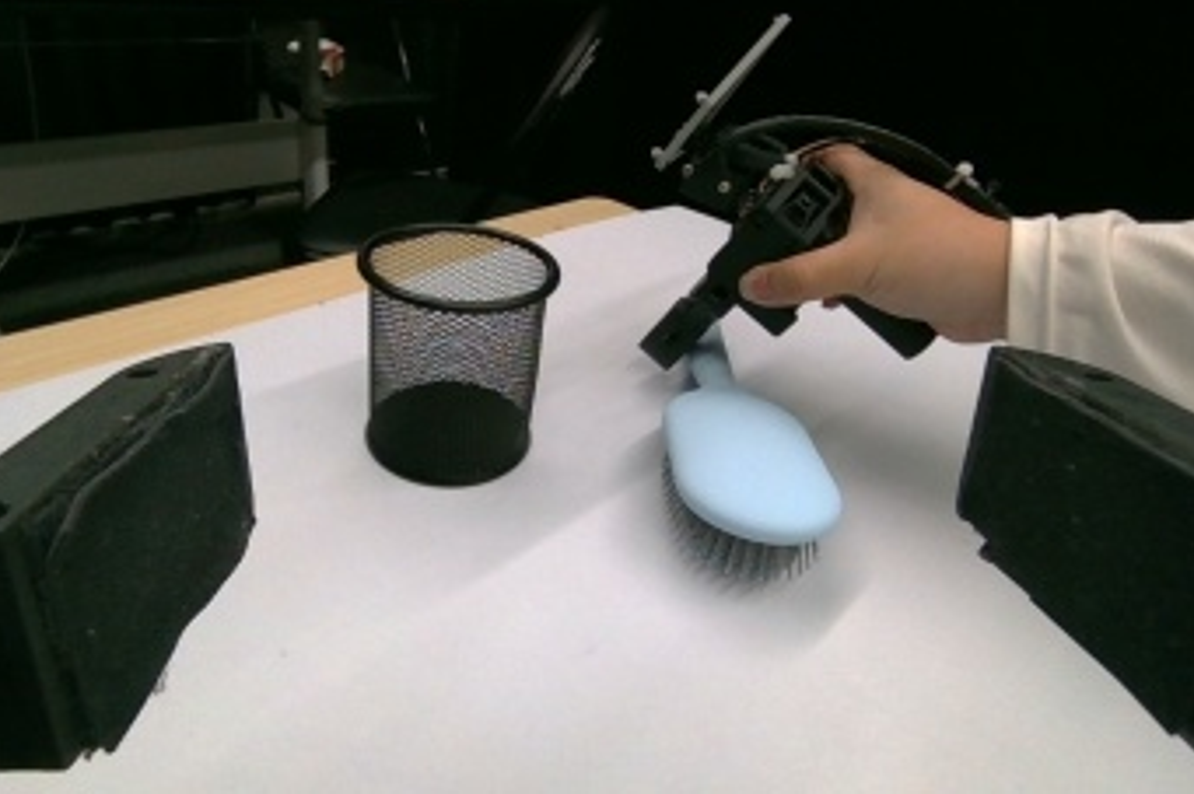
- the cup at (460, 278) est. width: 7.5 cm
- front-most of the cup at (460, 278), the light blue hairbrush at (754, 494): The light blue hairbrush
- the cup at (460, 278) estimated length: 12.7 cm
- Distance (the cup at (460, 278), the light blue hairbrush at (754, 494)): 17.7 cm
